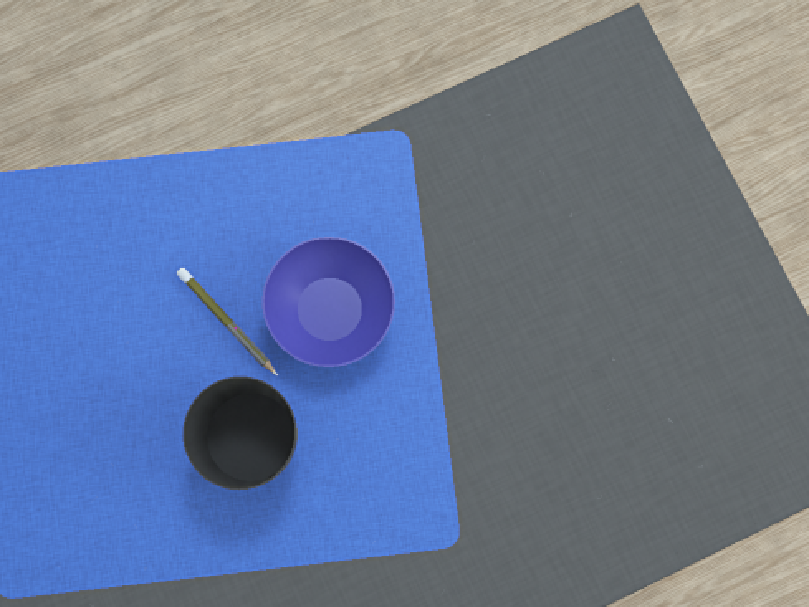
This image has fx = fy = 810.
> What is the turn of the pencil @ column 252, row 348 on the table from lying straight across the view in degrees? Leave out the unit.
47
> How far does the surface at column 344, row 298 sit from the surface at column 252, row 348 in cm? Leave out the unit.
10.1
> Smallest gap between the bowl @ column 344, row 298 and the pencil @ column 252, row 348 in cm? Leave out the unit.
3.0
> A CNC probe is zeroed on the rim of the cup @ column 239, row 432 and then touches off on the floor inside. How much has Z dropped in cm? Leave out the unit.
7.8
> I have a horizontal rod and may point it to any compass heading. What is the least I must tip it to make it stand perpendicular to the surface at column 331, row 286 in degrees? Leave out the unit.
89
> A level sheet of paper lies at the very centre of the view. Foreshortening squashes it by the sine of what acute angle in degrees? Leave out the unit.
77
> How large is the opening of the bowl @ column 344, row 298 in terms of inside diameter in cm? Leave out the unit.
11.8
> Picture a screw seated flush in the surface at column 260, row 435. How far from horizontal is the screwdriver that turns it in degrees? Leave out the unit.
90
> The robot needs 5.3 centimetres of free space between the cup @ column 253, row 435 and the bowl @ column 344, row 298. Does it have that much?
No.
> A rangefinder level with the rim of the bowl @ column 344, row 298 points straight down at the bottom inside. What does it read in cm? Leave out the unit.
3.5
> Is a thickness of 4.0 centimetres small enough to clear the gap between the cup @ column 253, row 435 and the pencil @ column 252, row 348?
No.
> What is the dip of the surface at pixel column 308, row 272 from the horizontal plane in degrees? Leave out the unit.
44
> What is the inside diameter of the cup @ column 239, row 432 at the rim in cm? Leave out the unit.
9.3
